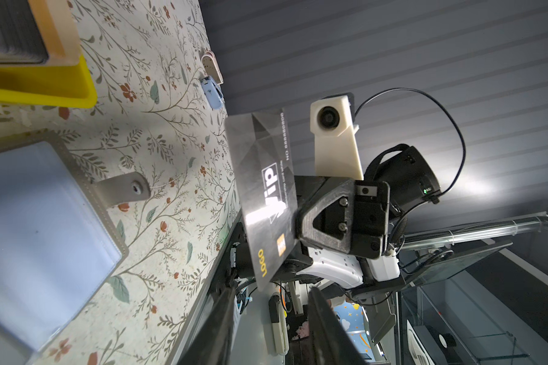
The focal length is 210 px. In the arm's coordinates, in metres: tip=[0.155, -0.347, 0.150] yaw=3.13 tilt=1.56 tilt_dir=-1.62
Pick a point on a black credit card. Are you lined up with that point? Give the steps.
Black credit card: pixel (263, 189)
Where the gripper would land, going straight down: (35, 344)
Error right in the image ≈ -0.034 m (measured parallel to the ground, though from here the point appears right of the landing spot)
Error up in the image ≈ 0.036 m
Image right, in the arm's axes = (cos(yaw), sin(yaw)) = (cos(3.13), sin(3.13)) = (-1.000, 0.012)
Image up, in the arm's axes = (-sin(yaw), cos(yaw)) = (-0.012, -1.000)
Move = error right * image right + error up * image up = -0.034 * (-1.000, 0.012) + 0.036 * (-0.012, -1.000) = (0.034, -0.036) m
Target = tip + move = (0.155, -0.347) + (0.034, -0.036) = (0.189, -0.383) m
Length of the move = sqrt(0.034^2 + (-0.036)^2) = 0.050 m
Lined up (within 0.02 m)? 0.050 >= 0.02, so no
